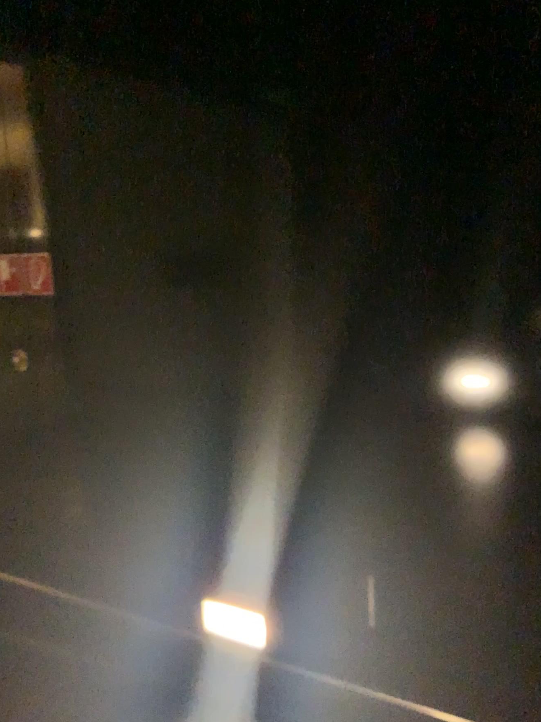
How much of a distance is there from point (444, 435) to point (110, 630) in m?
1.69

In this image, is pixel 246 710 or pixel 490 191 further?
pixel 246 710

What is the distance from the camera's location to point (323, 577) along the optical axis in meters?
2.10

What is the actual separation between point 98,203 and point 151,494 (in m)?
1.04

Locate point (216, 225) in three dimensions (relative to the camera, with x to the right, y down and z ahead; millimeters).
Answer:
(-169, -418, 2050)

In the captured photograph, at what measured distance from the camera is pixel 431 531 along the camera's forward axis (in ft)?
6.14

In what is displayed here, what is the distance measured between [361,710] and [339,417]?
3.13 feet

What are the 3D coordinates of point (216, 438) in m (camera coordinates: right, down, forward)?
(-0.18, 0.26, 2.22)

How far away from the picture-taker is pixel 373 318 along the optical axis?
6.08 ft

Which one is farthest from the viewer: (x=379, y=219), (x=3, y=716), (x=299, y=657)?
(x=3, y=716)

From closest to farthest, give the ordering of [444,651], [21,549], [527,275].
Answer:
[527,275] → [444,651] → [21,549]

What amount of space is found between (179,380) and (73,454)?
63 cm

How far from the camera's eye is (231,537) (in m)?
2.27

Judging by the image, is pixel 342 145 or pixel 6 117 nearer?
pixel 342 145

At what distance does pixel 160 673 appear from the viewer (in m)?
2.48

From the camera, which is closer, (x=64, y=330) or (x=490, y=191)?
(x=490, y=191)

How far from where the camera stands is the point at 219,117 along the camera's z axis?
1.97m

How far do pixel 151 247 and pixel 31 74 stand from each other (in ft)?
2.56

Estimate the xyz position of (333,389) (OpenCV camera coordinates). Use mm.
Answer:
(184, 83, 1955)

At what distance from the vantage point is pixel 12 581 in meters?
2.86

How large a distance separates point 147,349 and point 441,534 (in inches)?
44.4

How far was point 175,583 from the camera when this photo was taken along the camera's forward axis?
96.9 inches

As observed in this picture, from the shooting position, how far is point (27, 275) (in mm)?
2531
